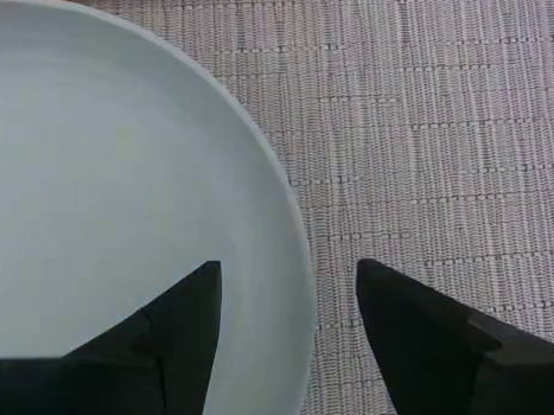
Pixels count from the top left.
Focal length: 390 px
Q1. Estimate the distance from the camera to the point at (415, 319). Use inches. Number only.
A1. 3.0

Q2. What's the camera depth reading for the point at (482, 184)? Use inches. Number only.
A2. 6.3

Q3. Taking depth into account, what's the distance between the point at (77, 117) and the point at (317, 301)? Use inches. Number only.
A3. 4.5

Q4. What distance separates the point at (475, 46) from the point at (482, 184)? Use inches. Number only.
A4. 2.3

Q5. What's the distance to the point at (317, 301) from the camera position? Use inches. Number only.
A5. 5.8

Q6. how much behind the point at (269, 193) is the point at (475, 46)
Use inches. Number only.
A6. 1.5

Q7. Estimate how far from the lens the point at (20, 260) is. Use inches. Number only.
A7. 5.1

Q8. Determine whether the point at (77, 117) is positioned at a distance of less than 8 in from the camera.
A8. yep

